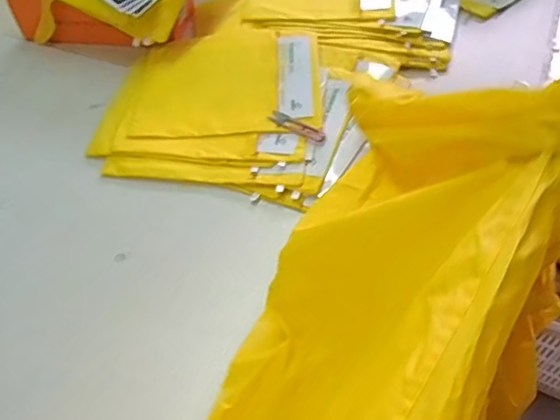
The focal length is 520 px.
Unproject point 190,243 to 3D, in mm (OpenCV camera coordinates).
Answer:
(-125, 47, 733)

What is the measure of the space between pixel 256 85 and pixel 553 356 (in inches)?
37.54

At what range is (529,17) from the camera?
40.46 inches

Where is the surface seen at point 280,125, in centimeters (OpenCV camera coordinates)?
(0.1, -13.1, 81.3)

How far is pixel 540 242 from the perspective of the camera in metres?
0.381

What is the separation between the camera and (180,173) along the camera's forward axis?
781mm

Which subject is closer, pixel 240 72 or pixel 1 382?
pixel 1 382

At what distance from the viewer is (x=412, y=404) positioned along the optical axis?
0.298 m

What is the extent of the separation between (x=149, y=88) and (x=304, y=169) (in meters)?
0.328

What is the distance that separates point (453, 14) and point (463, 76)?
0.698 feet

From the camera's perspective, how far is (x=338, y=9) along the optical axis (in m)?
1.014

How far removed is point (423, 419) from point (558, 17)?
1031mm

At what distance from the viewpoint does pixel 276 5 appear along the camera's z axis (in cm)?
104.4

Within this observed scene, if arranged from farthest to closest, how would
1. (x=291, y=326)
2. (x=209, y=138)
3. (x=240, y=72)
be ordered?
(x=240, y=72) > (x=209, y=138) > (x=291, y=326)

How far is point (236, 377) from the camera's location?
500mm

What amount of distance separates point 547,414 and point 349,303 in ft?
4.098

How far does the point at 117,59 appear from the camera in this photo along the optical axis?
98.4 cm

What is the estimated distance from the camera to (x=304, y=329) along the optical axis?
50.5 centimetres

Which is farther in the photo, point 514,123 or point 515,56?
point 515,56

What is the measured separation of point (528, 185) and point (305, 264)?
0.224 m

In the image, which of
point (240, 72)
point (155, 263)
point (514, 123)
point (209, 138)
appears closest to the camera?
point (514, 123)

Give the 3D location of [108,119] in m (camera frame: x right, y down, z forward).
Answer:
(-0.280, -0.147, 0.864)

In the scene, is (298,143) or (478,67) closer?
(298,143)
